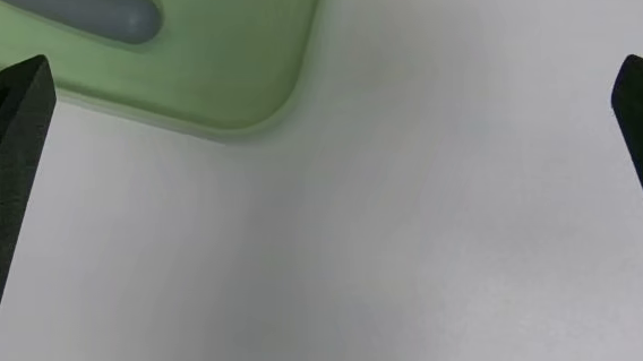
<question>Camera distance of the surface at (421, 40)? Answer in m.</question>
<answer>0.328 metres</answer>
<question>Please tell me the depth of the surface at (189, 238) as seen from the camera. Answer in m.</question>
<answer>0.337 metres</answer>
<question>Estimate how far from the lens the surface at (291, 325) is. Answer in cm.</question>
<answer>33.0 centimetres</answer>
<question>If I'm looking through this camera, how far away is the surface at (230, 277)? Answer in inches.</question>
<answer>13.2 inches</answer>
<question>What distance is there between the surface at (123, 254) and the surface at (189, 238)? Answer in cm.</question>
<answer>3.3 centimetres</answer>
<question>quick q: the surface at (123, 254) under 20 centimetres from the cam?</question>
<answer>no</answer>
